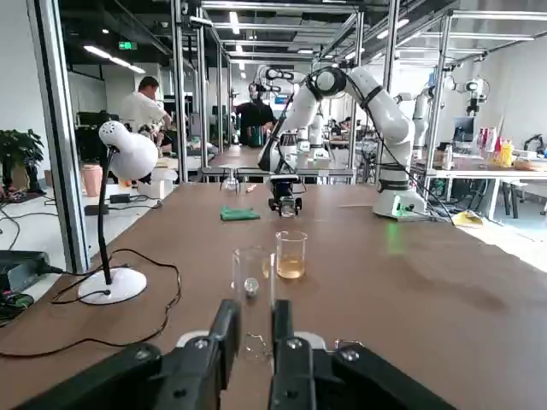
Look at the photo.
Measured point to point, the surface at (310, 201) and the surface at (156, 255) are 83.1 cm apart.
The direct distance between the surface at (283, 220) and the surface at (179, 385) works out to 117.1 cm.
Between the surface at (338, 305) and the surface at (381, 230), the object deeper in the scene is the surface at (381, 230).
